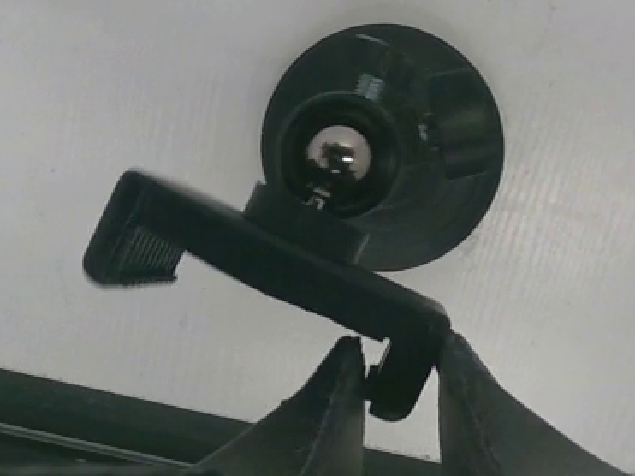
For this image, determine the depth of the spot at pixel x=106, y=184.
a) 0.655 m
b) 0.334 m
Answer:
b
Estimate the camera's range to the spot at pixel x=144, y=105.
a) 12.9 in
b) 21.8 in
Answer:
a
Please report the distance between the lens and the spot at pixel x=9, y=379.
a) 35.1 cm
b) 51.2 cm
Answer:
a
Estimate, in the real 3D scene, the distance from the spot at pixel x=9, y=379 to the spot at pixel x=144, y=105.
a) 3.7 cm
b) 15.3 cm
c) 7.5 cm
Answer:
b
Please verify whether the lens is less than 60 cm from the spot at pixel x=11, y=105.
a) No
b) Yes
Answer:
b
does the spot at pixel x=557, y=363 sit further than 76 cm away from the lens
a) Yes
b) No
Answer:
b
